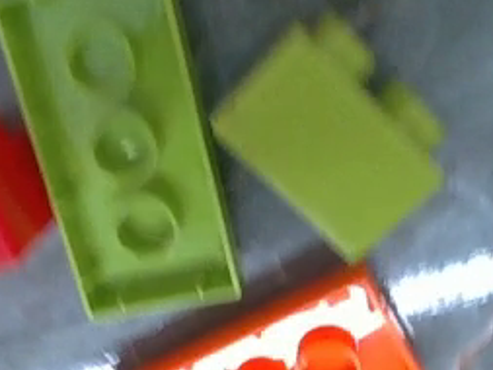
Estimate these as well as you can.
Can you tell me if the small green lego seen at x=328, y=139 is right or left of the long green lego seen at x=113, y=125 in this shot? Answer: Right.
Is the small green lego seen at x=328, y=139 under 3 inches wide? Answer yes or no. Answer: Yes.
